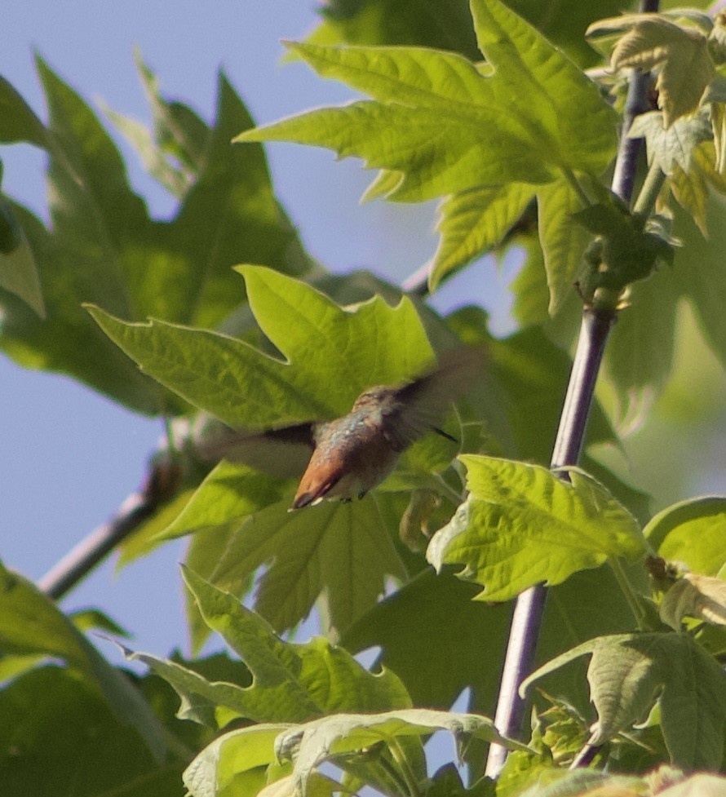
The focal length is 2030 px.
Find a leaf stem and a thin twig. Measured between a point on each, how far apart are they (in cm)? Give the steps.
Leaf stem: at (630, 594), depth ≈ 60.0 cm
Thin twig: at (112, 531), depth ≈ 81.9 cm
Difference across the image ≈ 18.0 cm
Depth difference = 81.9 − 60.0 = 21.9 cm
Total distance = √(difference across the image² + depth difference²) = √(18.0² + 21.9²) = 28.3 cm
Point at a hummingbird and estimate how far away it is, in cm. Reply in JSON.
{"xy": [356, 434], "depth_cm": 71.1}
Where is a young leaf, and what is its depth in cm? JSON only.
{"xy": [298, 339], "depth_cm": 68.8}
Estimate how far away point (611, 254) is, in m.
0.658
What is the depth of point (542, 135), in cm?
67.6
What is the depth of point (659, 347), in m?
0.864
